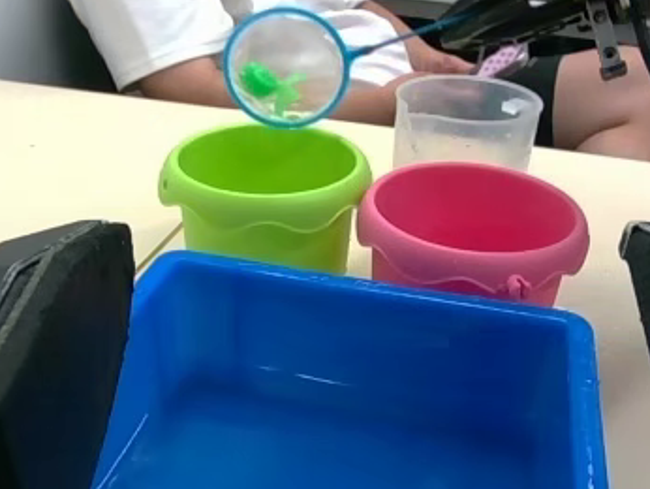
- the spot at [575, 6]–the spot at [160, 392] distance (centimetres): 27.4
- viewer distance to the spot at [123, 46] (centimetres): 84.1
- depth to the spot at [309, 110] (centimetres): 41.3
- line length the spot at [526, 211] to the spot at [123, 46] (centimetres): 60.4
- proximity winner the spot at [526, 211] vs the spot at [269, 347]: spot at [269, 347]
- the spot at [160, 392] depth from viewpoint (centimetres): 32.8
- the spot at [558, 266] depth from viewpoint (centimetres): 33.5
